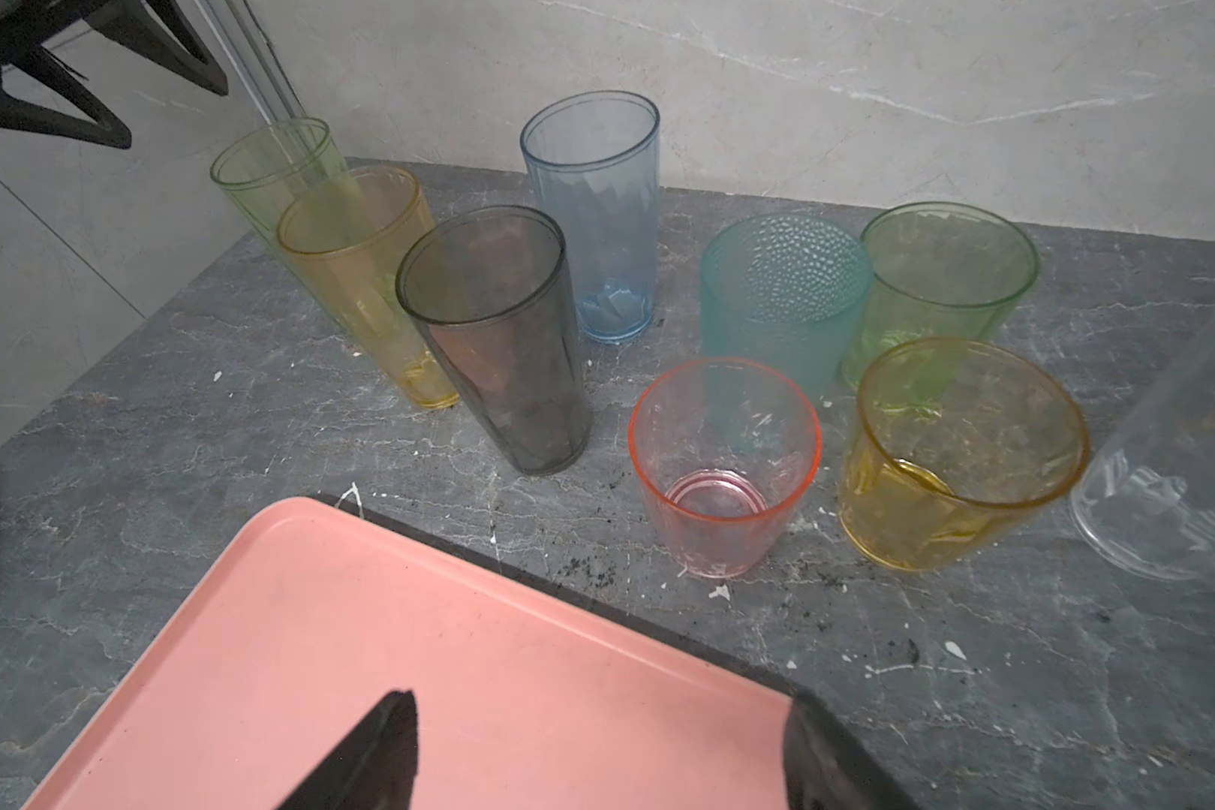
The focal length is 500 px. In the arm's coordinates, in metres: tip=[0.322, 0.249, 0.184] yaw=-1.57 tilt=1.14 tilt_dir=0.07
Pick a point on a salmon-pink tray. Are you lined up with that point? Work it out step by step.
Salmon-pink tray: at (602, 752)
Going straight down, the gripper lands at: (646, 791)
Offset right in the picture: about -0.020 m
Offset up in the picture: about 0.015 m
Picture right, in the arm's axes = (cos(yaw), sin(yaw)) = (cos(-1.57), sin(-1.57)) = (0.001, -1.000)
Picture up, in the arm's axes = (-sin(yaw), cos(yaw)) = (1.000, 0.001)
Move = offset right * picture right + offset up * picture up = -0.020 * (0.001, -1.000) + 0.015 * (1.000, 0.001) = (0.015, 0.020) m
Goal = tip + move = (0.322, 0.249) + (0.015, 0.020) = (0.337, 0.269) m
Distance to move = sqrt(0.015^2 + 0.020^2) = 0.025 m
Lined up (within 0.02 m)? 0.025 >= 0.02, so no
